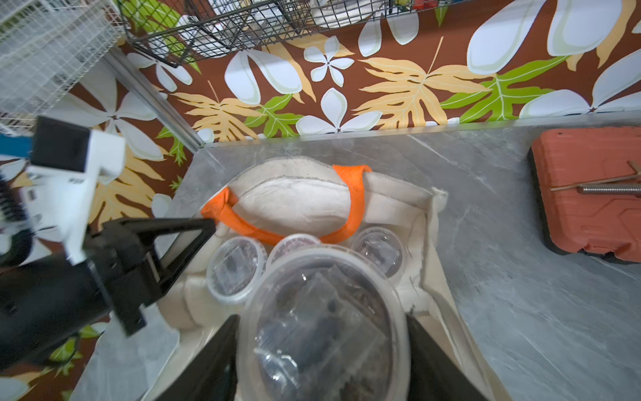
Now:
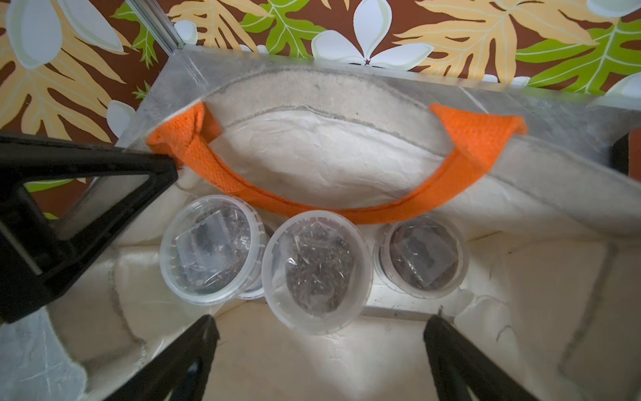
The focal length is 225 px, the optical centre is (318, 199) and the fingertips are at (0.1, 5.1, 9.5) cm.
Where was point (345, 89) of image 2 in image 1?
[298, 163]
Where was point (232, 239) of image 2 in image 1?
[247, 261]
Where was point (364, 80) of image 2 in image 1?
[305, 158]
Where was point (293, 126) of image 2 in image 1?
[278, 187]
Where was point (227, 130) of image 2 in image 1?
[240, 198]
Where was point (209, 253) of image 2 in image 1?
[235, 272]
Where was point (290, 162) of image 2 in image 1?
[281, 210]
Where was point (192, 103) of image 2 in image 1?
[222, 188]
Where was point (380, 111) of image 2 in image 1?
[318, 171]
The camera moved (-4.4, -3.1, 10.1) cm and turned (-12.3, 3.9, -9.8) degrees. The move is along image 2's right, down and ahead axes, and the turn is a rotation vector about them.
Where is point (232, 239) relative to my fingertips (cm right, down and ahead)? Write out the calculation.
In image 1: (247, 261)
Lens distortion: small, but non-square pixels can throw off triangulation
Depth by eye ≈ 15.4 cm
Right of the camera ≈ -5.9 cm
Down from the camera ≈ 2.5 cm
Offset = (right, down, depth) − fingertips = (-5.9, 2.5, 15.4) − (0.1, 5.1, 9.5) = (-6.0, -2.6, 5.9) cm
Between the fingers? no
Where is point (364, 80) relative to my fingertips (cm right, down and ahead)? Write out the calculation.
In image 1: (305, 158)
Lens distortion: small
Without the rotation = (305, 158) rotated by (12.3, -3.9, 9.8) degrees = (300, 102)
Disparity in x = 300 − 364 = -64 px
Pixels from centre = 300 − 318 = -18 px
Depth = (focal length × move right − pixels from centre × move ahead) / disparity = (225 × (-4.4) − (-18) × 10.1) / (-64) = (-990 − (-181.8)) / (-64) = -808.2 / (-64) = 12.6 cm
Right of the camera ≈ 2.6 cm
Down from the camera ≈ -6.2 cm
Offset = (right, down, depth) − fingertips = (2.6, -6.2, 12.6) − (0.1, 5.1, 9.5) = (2.5, -11.3, 3.1) cm
Between the fingers? no
